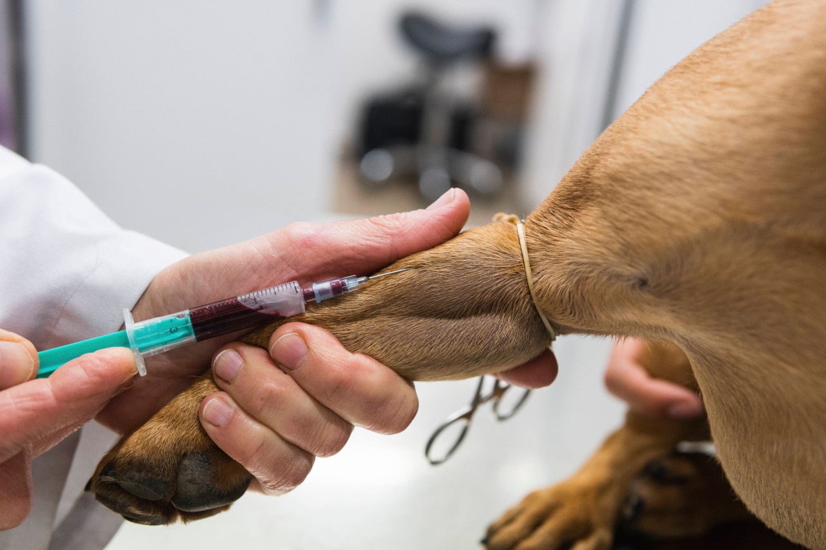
Before the grasp: does the syringe near [206, 321] fit within a 0.9in grip aperture?
A: Yes
B: No
Answer: A
i need the depth for the syringe near [206, 321]
A: 12.0in
B: 6.7in
C: 3.7in
Answer: A
